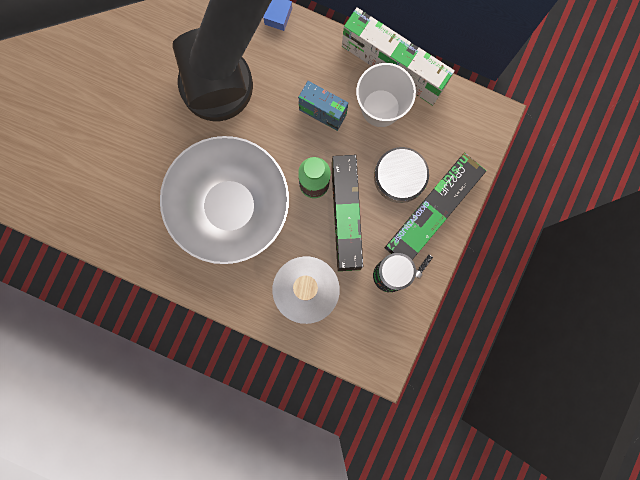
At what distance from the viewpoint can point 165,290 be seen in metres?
1.348

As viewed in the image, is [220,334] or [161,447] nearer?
[161,447]

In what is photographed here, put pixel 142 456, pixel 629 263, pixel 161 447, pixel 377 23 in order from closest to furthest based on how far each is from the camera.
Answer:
pixel 142 456 → pixel 161 447 → pixel 377 23 → pixel 629 263

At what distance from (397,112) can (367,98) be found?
0.053 metres

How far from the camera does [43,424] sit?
1016 mm

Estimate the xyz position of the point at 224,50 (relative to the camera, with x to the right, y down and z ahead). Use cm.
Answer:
(-12.6, -24.9, 112.6)

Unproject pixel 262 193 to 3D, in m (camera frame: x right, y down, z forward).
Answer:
(-0.091, -0.074, 1.353)

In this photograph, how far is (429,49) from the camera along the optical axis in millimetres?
2265

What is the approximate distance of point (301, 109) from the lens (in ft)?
4.468

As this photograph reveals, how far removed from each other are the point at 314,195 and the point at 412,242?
0.552 ft

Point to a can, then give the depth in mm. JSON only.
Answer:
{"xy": [401, 175], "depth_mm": 1333}

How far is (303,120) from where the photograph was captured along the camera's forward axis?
1.375 meters

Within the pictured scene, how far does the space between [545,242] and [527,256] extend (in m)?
0.099

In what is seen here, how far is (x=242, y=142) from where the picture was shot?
130.2 centimetres

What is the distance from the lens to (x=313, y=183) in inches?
49.22

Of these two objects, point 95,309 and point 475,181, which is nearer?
point 475,181

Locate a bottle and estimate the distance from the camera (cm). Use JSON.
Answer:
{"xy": [314, 177], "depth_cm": 122.2}

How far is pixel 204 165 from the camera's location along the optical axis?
52.85 inches

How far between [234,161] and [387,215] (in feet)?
0.843
